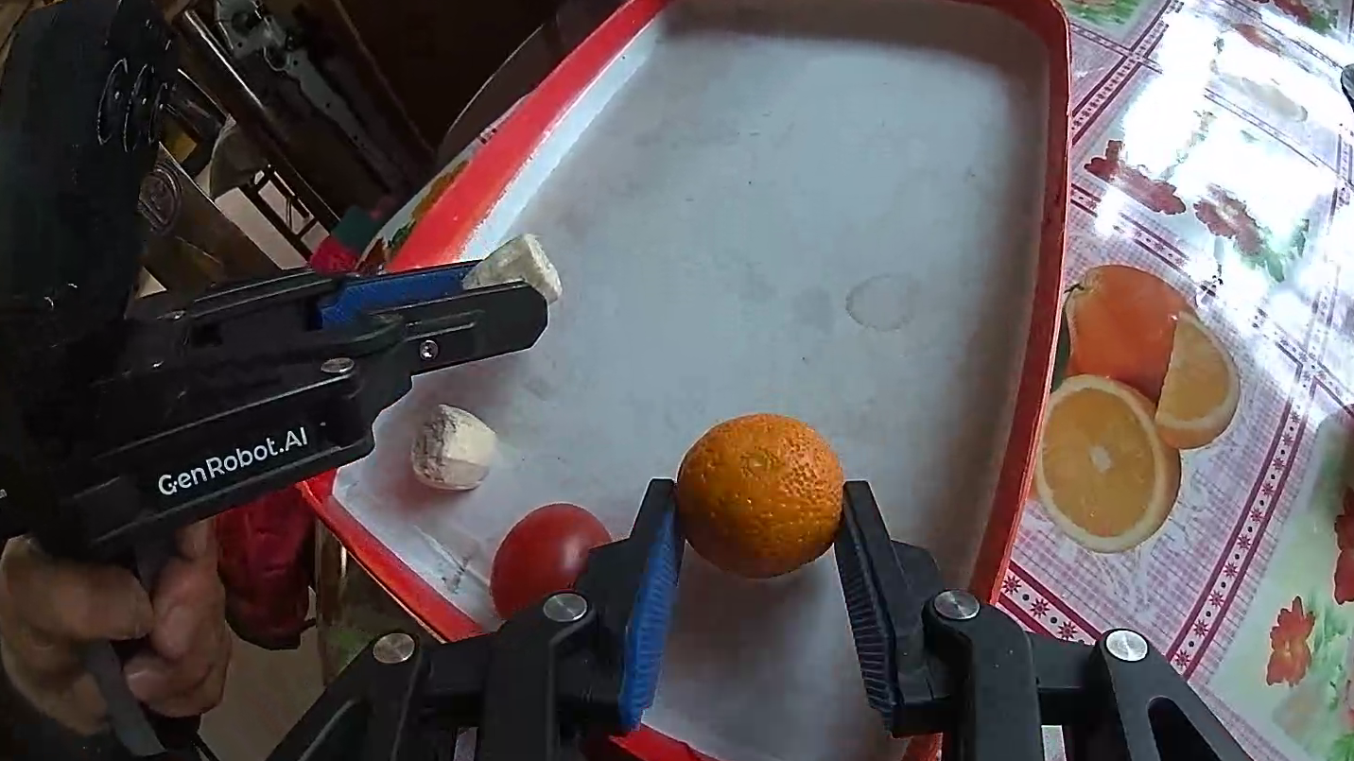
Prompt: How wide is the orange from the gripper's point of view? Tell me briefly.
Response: Best guess: 3.2 cm.

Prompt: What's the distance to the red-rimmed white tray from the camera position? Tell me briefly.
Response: Depth: 14.1 cm.

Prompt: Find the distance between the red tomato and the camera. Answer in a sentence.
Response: It's roughly 11.9 cm from the lens.

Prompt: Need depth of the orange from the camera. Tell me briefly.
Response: Roughly 10.4 cm.

